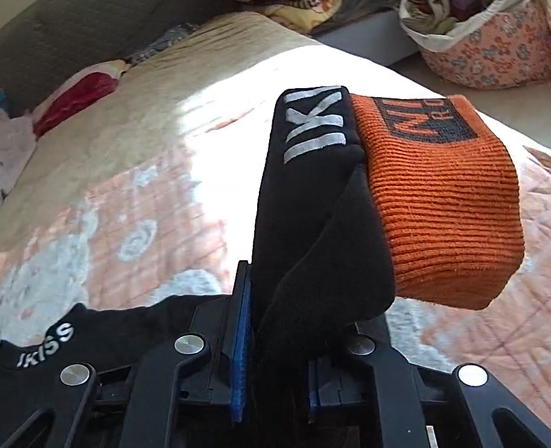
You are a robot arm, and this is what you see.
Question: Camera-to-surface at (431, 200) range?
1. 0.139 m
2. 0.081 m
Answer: 2

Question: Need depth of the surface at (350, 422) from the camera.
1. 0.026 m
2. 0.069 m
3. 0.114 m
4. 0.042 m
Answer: 2

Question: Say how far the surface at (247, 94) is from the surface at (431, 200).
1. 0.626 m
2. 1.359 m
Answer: 1

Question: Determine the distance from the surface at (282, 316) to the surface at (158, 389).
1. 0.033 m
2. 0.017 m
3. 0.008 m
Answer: 1

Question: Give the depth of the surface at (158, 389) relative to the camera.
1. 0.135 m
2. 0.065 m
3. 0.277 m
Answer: 2

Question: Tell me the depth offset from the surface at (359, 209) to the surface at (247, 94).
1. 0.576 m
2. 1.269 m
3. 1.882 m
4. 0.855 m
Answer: 1

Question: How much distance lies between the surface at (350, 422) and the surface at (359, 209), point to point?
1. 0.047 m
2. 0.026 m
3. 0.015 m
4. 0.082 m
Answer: 1

